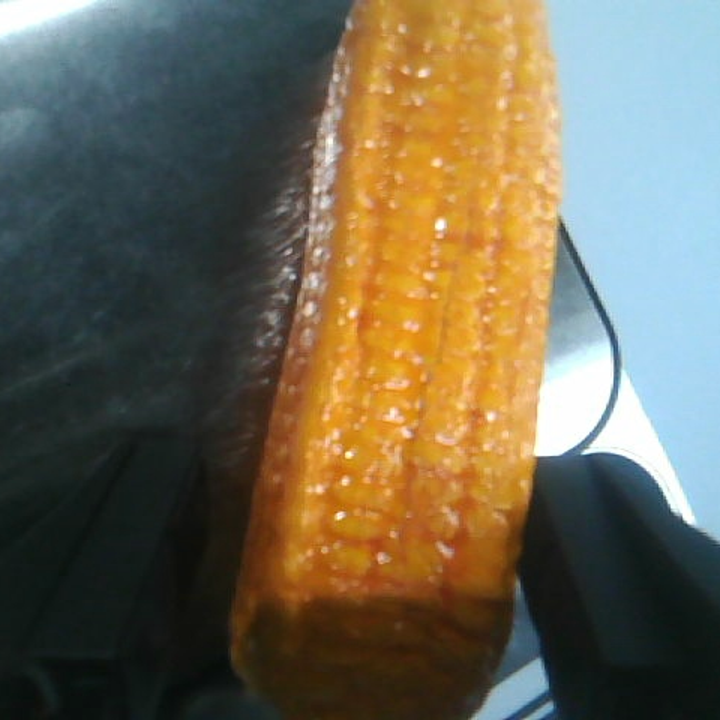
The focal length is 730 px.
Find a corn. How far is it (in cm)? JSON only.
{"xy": [375, 588], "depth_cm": 9.8}
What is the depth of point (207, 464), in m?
0.132
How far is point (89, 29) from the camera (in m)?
0.134
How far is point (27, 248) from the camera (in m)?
0.128
